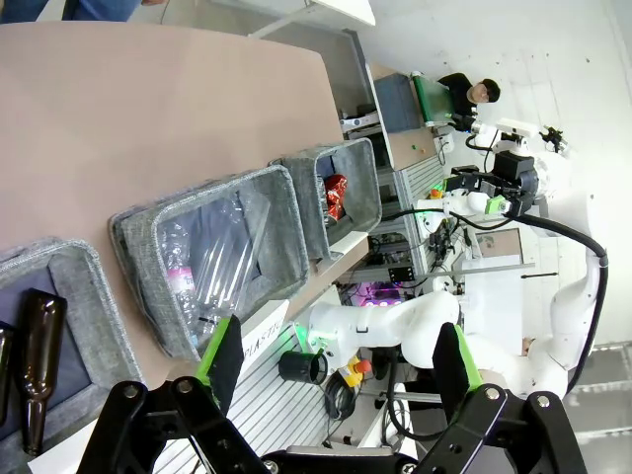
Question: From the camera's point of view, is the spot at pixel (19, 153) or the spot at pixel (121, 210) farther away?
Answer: From the camera's viewpoint, the farther of the spot at pixel (121, 210) and the spot at pixel (19, 153) is the spot at pixel (121, 210).

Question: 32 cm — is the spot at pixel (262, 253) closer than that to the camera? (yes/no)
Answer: No

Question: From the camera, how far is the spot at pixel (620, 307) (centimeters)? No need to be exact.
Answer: The distance from the camera to the spot at pixel (620, 307) is 265 cm.

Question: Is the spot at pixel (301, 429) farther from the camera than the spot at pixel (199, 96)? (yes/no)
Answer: Yes

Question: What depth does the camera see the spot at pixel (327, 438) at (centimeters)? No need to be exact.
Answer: The camera is separated from the spot at pixel (327, 438) by 102 cm.

